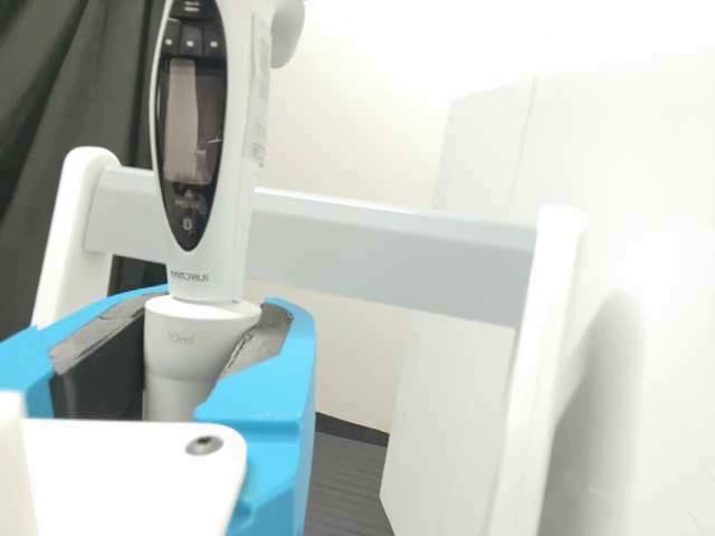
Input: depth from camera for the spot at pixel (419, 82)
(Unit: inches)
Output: 37.7
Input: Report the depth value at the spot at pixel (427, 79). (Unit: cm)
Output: 95.3
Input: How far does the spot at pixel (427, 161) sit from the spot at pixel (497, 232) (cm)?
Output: 76.7
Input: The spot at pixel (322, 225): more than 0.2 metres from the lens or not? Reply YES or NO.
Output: YES
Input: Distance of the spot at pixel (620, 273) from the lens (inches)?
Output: 10.0
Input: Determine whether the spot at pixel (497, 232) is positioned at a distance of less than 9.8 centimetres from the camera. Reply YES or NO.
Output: NO
